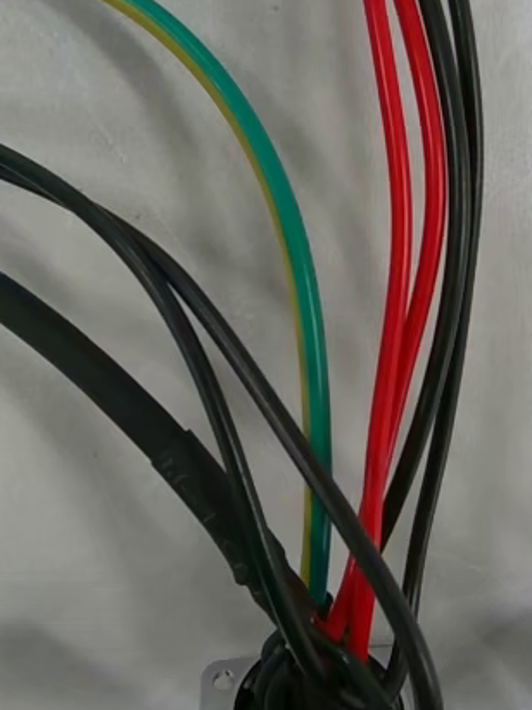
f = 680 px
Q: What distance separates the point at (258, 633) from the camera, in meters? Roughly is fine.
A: 0.10 meters
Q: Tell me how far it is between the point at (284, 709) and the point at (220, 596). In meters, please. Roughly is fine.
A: 0.02 meters
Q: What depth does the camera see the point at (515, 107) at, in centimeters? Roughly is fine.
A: 8 centimeters
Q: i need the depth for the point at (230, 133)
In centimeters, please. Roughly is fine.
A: 9 centimeters
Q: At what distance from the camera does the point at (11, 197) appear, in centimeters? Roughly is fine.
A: 9 centimeters
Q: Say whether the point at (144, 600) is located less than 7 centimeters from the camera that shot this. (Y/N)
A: N
